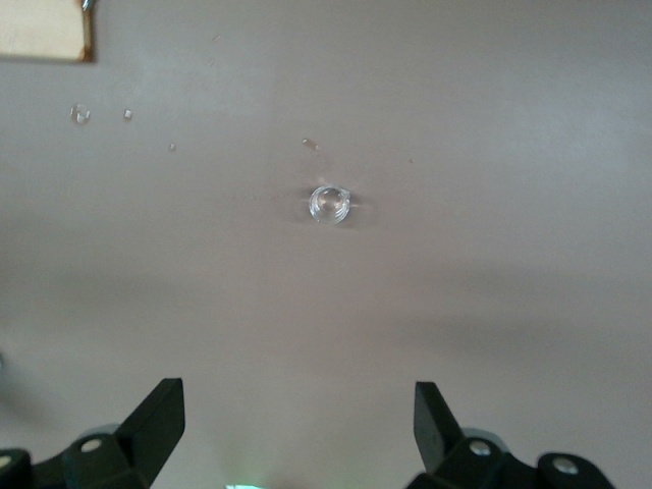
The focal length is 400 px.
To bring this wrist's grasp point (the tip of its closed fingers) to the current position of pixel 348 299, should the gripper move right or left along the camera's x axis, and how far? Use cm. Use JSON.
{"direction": "right", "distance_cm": 4.0}

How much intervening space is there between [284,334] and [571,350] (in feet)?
1.383

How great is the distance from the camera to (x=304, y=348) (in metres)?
0.589

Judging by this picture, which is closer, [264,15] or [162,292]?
[264,15]

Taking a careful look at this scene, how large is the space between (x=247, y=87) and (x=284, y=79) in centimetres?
5.0

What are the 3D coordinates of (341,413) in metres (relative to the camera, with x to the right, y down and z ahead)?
(0.021, 0.260, 0.611)

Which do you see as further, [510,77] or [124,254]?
[124,254]

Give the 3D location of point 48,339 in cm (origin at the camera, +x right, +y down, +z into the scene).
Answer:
(-43.2, 14.5, 60.2)

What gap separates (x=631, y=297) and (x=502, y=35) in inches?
15.87

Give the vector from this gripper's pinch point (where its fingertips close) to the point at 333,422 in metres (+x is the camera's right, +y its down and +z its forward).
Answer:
(0.019, 0.216, 0.451)

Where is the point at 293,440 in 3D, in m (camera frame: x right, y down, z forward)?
(-0.055, 0.310, 0.625)

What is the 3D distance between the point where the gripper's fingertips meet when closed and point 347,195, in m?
0.393

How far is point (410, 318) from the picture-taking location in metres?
0.572

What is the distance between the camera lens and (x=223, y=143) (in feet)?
1.726

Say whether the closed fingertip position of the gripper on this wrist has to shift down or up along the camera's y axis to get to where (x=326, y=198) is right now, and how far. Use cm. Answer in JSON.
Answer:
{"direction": "up", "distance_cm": 12.5}

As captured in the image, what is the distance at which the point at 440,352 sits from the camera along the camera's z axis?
0.582 m

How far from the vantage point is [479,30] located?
485mm

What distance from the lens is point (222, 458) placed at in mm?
638

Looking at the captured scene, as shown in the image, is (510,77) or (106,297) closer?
(510,77)

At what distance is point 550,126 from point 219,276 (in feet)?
1.612

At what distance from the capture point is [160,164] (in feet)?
1.757

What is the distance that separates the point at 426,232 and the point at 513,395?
0.290 m

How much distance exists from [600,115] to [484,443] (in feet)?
1.800

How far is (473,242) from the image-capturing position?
544 millimetres

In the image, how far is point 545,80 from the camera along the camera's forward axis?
495 millimetres
